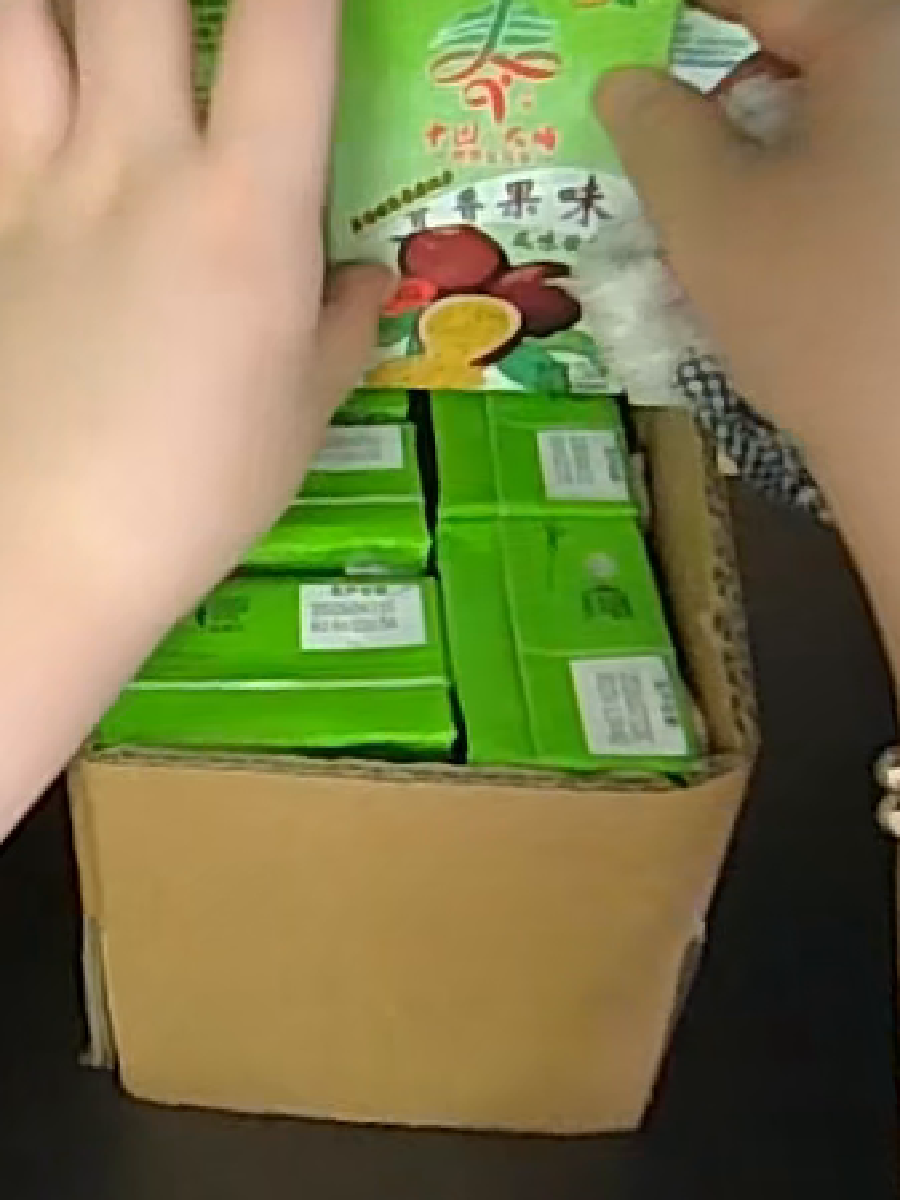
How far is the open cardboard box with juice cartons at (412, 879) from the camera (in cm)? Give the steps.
Endpoints: (638, 421), (633, 1126)
Actual size ≈ 14.8 cm
Size in pixels = √((638 − 633)² + (1126 − 421)²) = 705 px
Focal length ≈ 1530 px
Depth = focal length × actual size / size in pixels = 1530 × 14.8 / 705 = 32.1 cm
